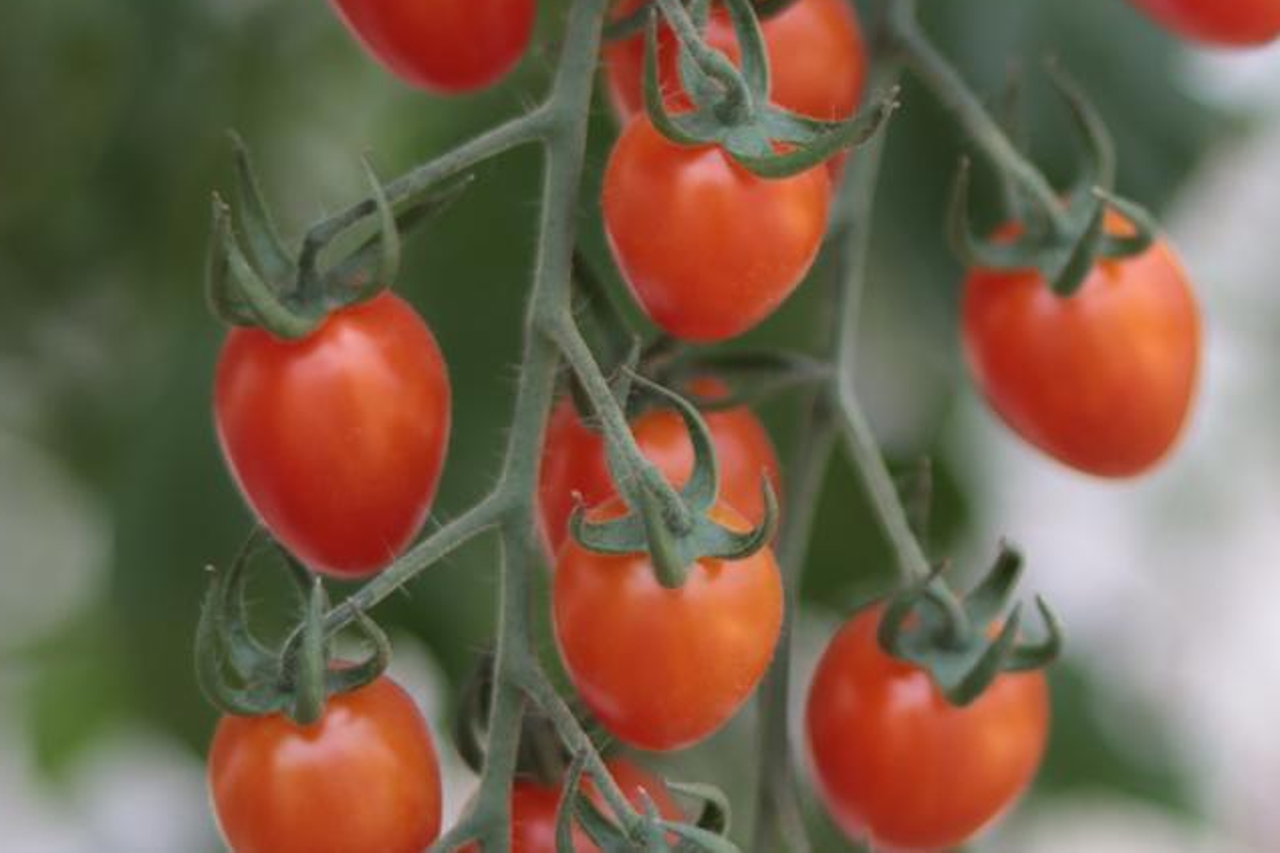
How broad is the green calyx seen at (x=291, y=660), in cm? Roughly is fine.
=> Close to 2 cm.
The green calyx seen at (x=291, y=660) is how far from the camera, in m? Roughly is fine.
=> I'd say 0.50 m.
